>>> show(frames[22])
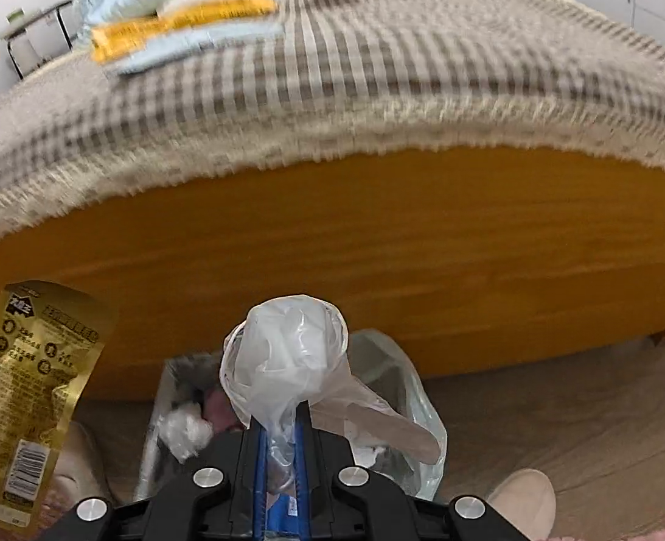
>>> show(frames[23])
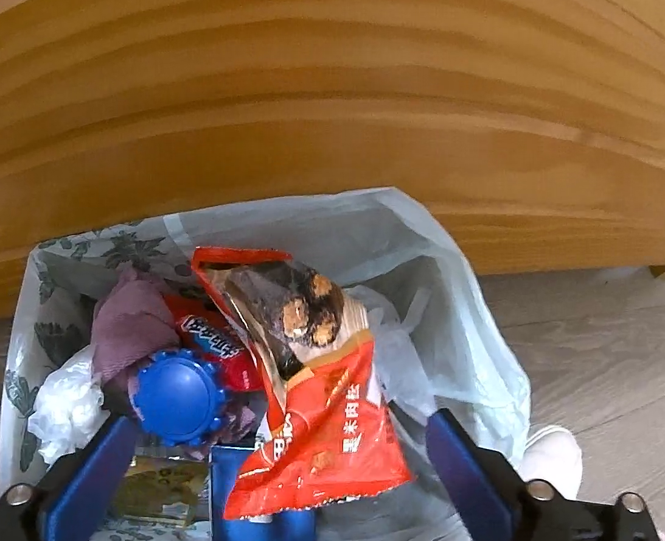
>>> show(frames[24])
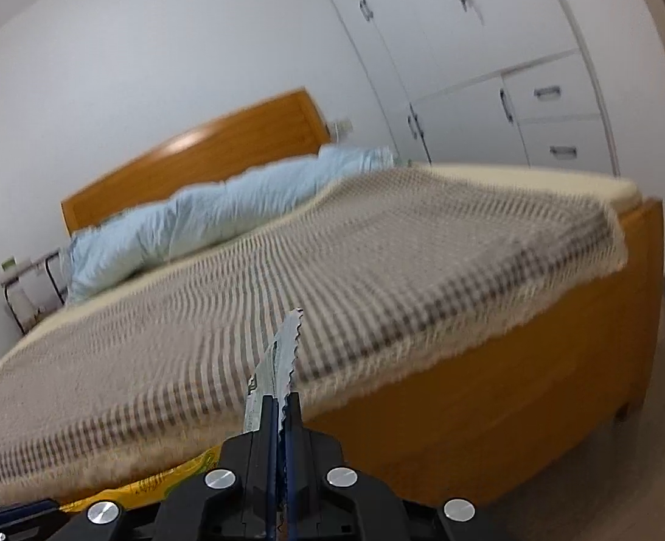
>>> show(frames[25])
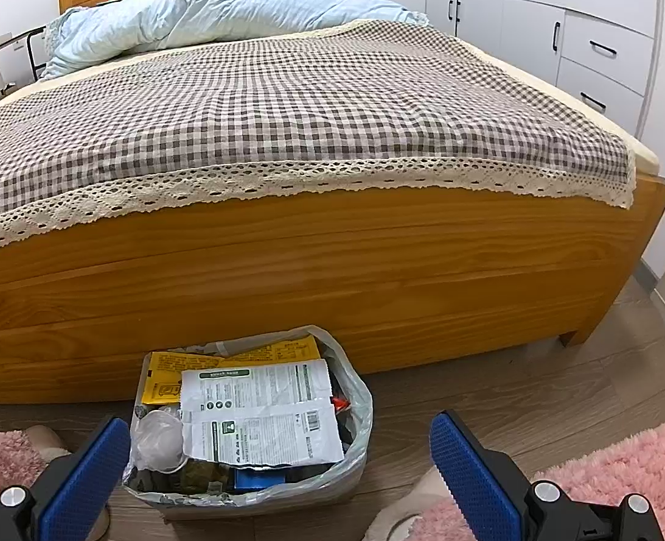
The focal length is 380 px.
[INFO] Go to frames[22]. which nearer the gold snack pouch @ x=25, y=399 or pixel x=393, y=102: the gold snack pouch @ x=25, y=399
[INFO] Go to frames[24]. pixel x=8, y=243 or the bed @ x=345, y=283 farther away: pixel x=8, y=243
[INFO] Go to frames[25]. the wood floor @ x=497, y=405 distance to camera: 0.612 m
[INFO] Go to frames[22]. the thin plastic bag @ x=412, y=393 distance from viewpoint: 0.317 m
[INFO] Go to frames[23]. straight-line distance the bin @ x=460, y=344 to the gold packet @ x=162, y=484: 0.183 m
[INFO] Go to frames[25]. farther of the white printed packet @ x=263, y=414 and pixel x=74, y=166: the white printed packet @ x=263, y=414
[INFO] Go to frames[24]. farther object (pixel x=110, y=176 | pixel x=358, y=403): pixel x=110, y=176
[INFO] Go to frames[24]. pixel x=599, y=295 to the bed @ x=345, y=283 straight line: 0.352 m
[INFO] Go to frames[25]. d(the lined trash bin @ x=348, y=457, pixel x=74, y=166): 0.401 m
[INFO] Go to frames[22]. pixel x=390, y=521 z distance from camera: 0.060 m
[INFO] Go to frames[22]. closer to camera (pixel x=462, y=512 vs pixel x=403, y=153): pixel x=462, y=512
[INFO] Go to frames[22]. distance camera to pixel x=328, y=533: 0.062 m
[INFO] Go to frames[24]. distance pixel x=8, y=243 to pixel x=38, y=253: 0.250 m
